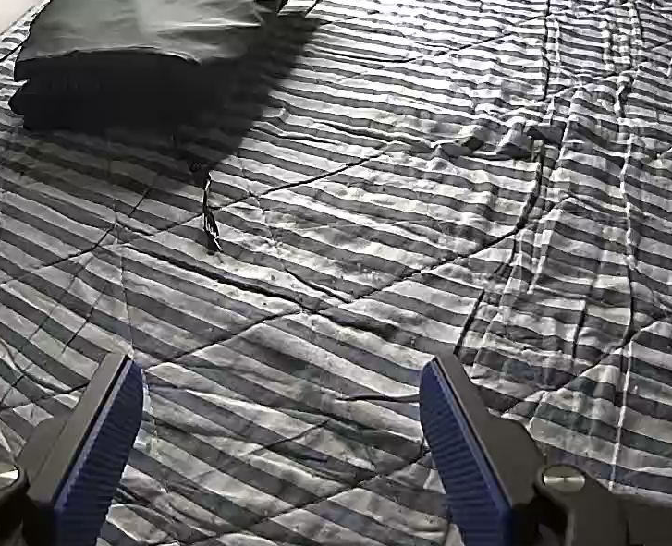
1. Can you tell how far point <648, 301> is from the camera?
approximately 311 mm
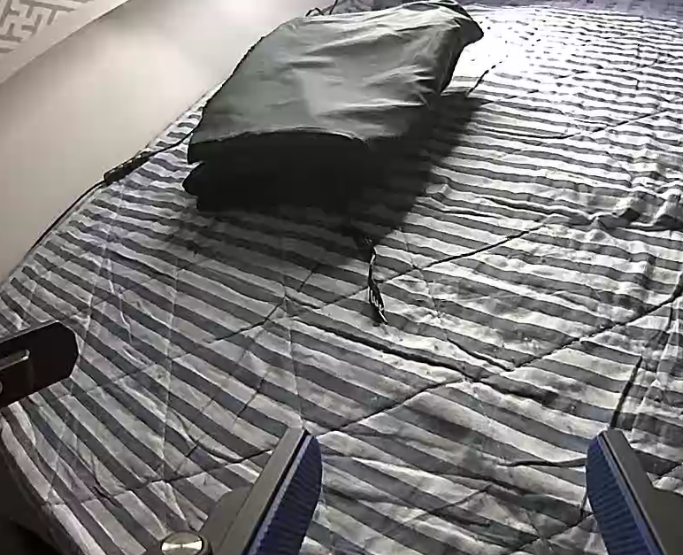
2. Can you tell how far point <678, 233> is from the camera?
approximately 340 mm
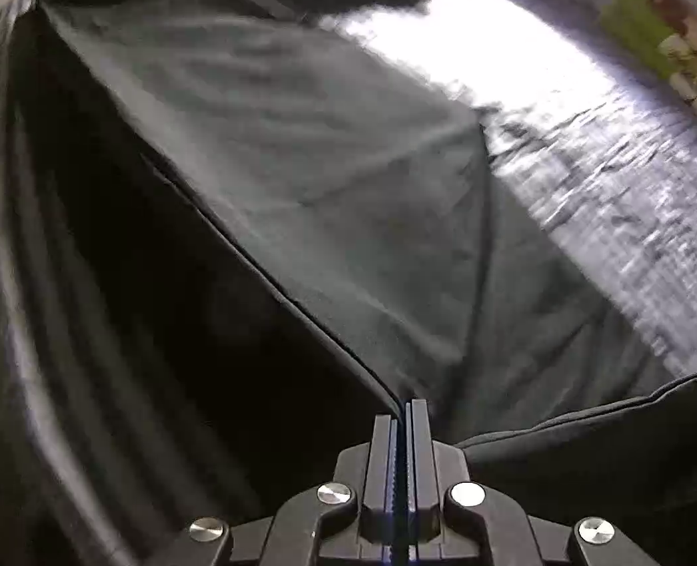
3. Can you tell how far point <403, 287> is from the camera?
approximately 219 mm
